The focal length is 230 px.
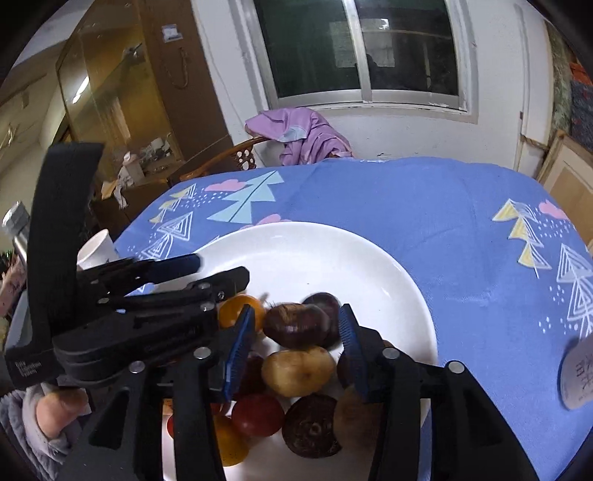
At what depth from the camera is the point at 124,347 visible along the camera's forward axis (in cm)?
6.6

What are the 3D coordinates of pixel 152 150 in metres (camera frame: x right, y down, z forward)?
(-1.024, -0.718, 1.256)

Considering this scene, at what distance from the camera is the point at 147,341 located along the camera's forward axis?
7.5 cm

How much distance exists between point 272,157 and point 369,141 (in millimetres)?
544

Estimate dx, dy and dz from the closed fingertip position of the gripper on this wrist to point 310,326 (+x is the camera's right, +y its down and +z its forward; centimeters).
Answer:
(0.6, 0.8, 0.3)

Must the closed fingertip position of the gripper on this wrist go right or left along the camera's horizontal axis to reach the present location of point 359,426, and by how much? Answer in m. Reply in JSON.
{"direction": "right", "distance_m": 0.026}

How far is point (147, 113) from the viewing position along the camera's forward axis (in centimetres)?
80.4

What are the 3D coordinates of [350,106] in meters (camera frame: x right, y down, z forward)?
(0.271, -0.764, 0.995)

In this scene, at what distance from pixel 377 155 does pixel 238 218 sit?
3.312 ft

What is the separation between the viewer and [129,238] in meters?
0.374

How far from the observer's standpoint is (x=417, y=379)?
6.1 centimetres

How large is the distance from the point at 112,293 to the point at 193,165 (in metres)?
1.028

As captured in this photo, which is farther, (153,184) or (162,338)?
(153,184)

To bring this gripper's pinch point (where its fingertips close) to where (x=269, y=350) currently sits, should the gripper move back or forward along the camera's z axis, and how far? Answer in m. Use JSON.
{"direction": "forward", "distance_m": 0.037}

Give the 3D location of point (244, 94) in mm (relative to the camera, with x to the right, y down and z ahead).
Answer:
(-297, -869, 1015)

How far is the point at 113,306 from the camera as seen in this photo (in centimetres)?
9.1

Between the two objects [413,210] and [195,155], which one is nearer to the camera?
[413,210]

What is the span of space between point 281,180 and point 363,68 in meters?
0.996

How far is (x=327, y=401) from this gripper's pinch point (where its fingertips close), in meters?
0.056

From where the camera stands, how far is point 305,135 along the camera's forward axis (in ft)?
2.658

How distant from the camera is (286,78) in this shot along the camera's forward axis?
103.0 cm

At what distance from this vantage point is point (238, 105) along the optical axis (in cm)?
106.7

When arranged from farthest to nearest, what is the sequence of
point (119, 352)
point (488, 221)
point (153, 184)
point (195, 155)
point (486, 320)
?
point (195, 155) > point (153, 184) > point (488, 221) > point (486, 320) > point (119, 352)

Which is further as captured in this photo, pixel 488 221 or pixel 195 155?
pixel 195 155

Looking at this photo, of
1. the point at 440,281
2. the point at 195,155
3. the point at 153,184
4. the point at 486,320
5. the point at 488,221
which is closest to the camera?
the point at 486,320

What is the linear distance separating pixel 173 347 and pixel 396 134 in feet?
3.962

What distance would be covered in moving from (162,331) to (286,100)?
4.535 ft
